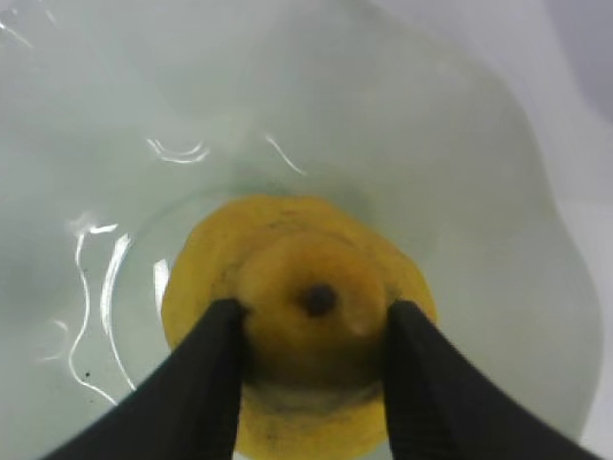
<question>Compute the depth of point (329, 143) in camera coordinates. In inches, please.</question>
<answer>About 8.1 in</answer>
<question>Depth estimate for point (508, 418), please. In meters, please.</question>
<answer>About 0.079 m</answer>
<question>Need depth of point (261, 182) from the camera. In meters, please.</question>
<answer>About 0.212 m</answer>
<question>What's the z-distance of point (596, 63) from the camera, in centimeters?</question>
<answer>About 22.2 cm</answer>
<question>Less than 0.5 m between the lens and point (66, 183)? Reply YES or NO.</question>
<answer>YES</answer>
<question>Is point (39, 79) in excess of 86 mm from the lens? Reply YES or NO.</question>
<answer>YES</answer>
